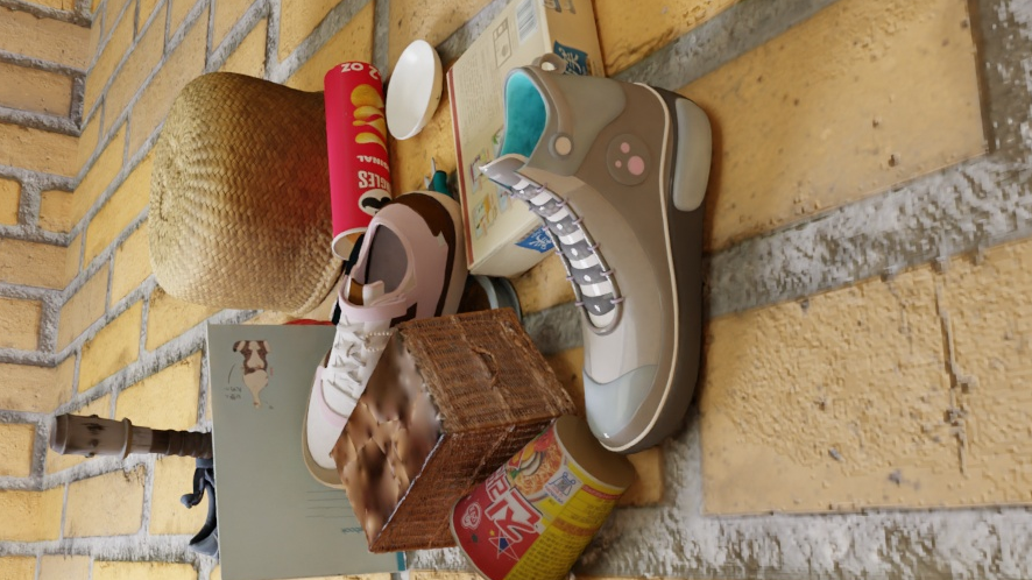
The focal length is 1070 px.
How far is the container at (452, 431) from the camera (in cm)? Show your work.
Edge pixels: (525, 331), (356, 517)
Physical size across the view ~ 20.3 cm
Apparent size = sqrt((525 - 356)**2 + (517 - 331)**2) = 251 px
Depth = focal length * physical size / apparent size = 1070 * 20.3 / 251 = 86.5 cm
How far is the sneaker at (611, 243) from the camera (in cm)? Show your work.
Edge pixels: (629, 81), (608, 451)
Physical size across the view ~ 24.8 cm
Apparent size = sqrt((629 - 608)**2 + (451 - 81)**2) = 371 px
Depth = focal length * physical size / apparent size = 1070 * 24.8 / 371 = 71.5 cm
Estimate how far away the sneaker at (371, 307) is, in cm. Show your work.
Edge pixels: (447, 195), (312, 468)
Physical size across the view ~ 26.8 cm
Apparent size = sqrt((447 - 312)**2 + (468 - 195)**2) = 305 px
Depth = focal length * physical size / apparent size = 1070 * 26.8 / 305 = 94.0 cm
